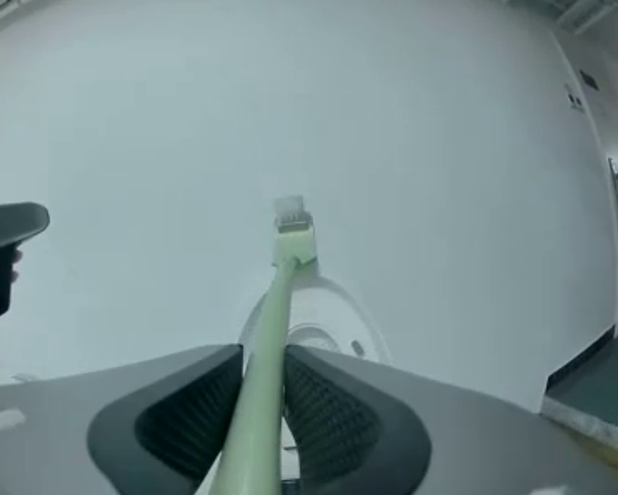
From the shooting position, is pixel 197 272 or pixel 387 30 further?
pixel 387 30

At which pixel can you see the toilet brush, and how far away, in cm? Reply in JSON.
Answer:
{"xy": [259, 419], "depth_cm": 8.9}

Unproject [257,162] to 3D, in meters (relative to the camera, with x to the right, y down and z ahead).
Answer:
(-0.144, -0.243, 0.678)

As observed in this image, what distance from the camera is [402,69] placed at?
78.9 centimetres

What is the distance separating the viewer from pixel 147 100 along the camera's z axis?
62.4 centimetres

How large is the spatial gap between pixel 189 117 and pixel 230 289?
53.5 centimetres

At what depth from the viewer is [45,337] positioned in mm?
531

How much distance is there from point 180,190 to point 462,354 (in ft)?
3.333

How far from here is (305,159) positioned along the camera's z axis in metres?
0.702

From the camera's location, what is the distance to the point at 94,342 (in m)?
0.571

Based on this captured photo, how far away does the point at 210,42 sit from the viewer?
26.38 inches

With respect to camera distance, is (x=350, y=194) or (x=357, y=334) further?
(x=350, y=194)

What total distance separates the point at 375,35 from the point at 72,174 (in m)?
1.213

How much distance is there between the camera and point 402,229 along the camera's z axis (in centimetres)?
74.3

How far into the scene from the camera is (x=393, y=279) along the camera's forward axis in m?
0.729

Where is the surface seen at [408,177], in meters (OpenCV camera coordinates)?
(0.317, -0.213, 0.758)

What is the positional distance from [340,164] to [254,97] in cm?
34.3
